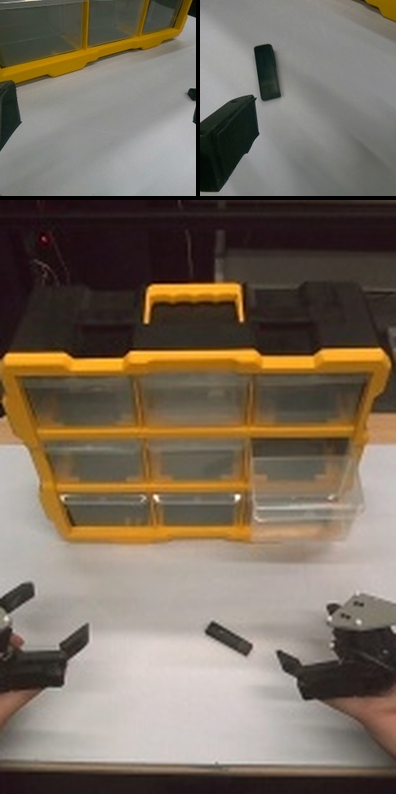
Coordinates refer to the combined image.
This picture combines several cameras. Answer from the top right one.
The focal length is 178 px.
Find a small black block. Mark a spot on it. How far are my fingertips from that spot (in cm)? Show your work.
Where the fingertips would meet: at (336, 108), depth ≈ 11.2 cm
Small black block: at (267, 71), depth ≈ 15.6 cm
Forward = object depth − fingertip depth = 15.6 − 11.2 = 4.4 cm
Right of the fingertips ≈ -5.7 cm
Down from the fingertips ≈ -3.0 cm
Straight-line distance = √(forward² + right² + down²) = √(4.4² + (-5.7)² + (-3.0)²) = 7.8 cm
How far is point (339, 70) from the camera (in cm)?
16.6
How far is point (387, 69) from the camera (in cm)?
16.6
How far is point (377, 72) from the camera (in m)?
0.164
